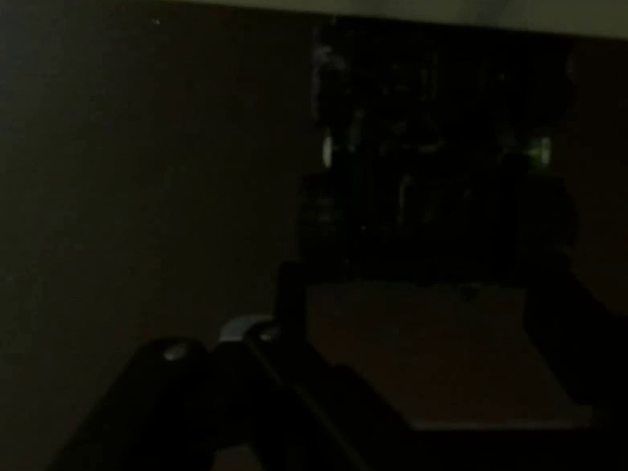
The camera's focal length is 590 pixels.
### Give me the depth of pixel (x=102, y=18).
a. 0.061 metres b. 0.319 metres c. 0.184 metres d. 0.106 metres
c

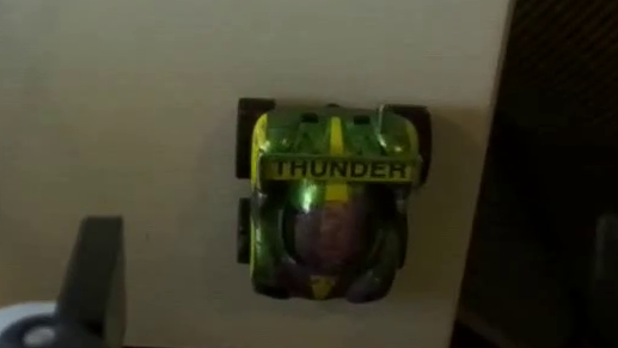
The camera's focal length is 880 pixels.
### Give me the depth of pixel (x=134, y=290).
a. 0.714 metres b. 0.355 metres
b

